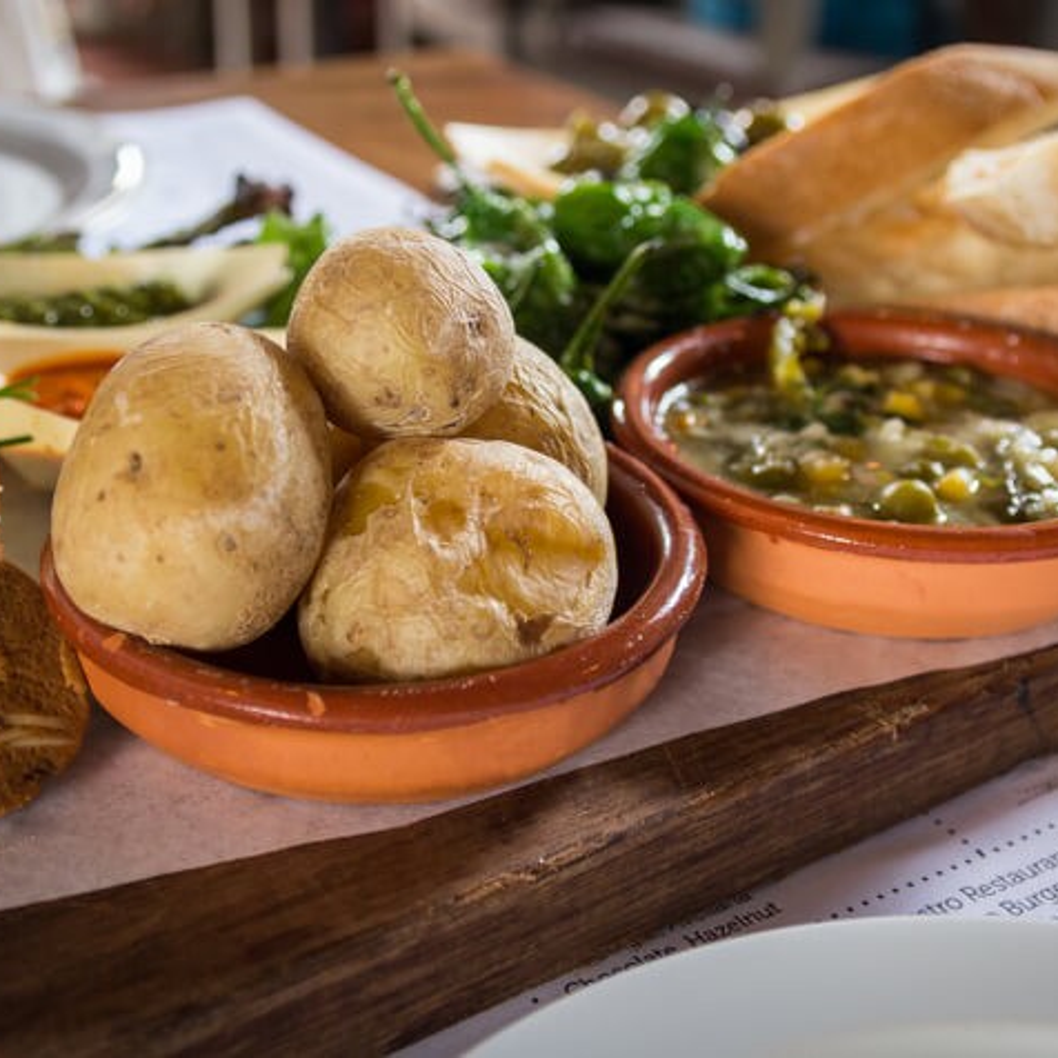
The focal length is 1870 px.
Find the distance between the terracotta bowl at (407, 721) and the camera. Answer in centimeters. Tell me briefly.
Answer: About 28.6 cm.
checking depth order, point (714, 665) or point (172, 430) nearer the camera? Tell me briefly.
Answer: Point (172, 430) is nearer the lens.
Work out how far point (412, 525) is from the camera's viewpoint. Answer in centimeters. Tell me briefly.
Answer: 29.3 cm.
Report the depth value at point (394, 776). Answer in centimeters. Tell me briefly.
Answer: Approximately 29.7 cm.
